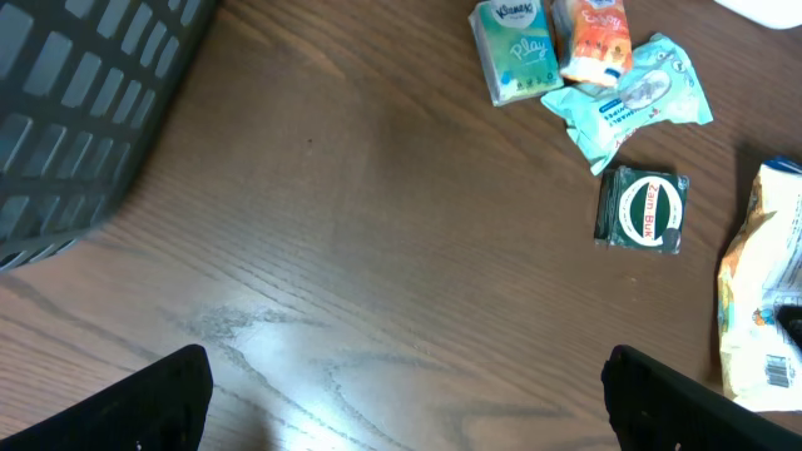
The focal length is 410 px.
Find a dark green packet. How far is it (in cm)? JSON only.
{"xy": [642, 196], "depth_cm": 32.2}
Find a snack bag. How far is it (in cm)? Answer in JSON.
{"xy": [592, 26], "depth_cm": 28.8}
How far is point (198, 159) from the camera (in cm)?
30.3
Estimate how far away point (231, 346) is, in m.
0.310
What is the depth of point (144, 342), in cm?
30.2
